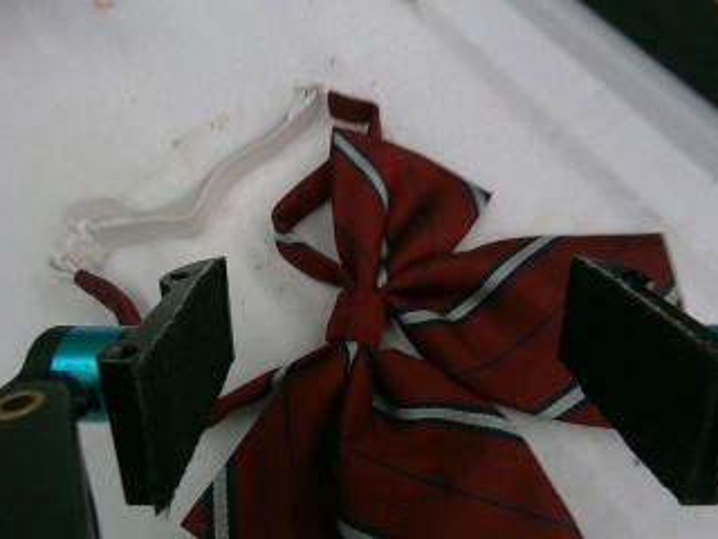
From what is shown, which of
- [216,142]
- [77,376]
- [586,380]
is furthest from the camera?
[216,142]

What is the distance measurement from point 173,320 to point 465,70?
165 mm

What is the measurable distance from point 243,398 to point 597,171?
5.60 inches

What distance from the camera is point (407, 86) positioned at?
0.192 metres

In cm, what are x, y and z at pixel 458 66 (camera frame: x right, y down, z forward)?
(4.0, -8.1, 19.6)

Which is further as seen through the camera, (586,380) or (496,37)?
(496,37)

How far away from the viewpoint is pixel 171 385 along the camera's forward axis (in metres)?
0.072

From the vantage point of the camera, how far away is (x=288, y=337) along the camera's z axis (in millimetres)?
151

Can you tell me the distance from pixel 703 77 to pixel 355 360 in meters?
0.168

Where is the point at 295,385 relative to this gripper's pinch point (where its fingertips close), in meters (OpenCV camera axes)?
(-0.022, 0.024, 0.014)

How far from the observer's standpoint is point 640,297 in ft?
0.260

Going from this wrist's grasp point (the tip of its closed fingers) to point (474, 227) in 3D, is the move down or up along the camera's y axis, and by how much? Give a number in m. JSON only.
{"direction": "up", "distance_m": 0.020}

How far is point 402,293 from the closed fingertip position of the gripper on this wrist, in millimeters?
34

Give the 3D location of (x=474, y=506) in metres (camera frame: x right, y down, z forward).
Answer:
(0.029, 0.059, 0.123)

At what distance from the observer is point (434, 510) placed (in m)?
0.122

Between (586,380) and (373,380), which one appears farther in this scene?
(373,380)

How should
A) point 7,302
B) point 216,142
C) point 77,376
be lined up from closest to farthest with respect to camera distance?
1. point 77,376
2. point 7,302
3. point 216,142

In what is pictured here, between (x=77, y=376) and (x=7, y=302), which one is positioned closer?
(x=77, y=376)

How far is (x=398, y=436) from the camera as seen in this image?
131mm

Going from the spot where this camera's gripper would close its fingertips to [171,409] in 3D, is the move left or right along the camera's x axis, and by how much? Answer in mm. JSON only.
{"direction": "left", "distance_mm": 33}

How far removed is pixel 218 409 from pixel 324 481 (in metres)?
0.036

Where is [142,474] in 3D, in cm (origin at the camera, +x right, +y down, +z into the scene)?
(-3.0, 2.8, 6.5)

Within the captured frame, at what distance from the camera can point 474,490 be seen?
0.124 meters

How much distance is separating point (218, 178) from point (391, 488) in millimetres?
114

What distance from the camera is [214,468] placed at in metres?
0.135

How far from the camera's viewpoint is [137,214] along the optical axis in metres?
0.161

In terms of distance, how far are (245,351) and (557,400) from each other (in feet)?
0.298
